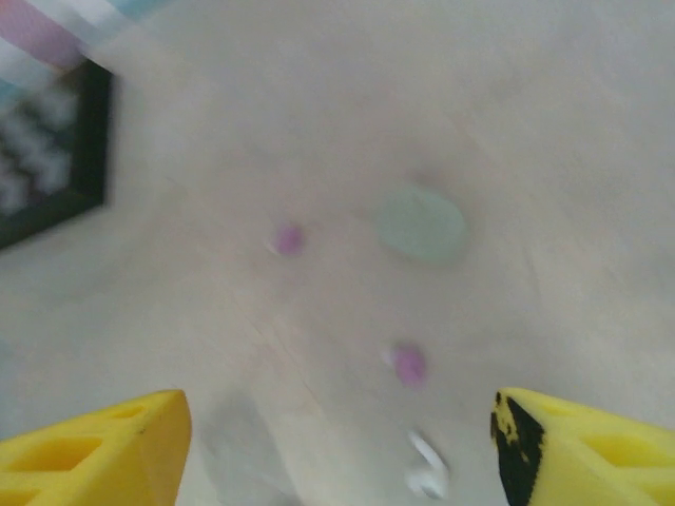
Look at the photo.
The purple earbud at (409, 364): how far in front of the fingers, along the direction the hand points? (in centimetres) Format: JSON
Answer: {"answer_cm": 12.7}
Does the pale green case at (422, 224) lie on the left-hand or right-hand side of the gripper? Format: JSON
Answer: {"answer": "right"}
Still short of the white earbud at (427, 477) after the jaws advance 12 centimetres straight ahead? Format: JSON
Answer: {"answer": false}
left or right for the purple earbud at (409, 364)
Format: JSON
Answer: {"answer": "right"}
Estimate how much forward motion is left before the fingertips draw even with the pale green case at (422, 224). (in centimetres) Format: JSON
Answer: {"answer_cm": 16.1}
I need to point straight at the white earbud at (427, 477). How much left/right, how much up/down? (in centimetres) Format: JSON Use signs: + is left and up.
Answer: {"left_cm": -5.3, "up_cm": -14.7}
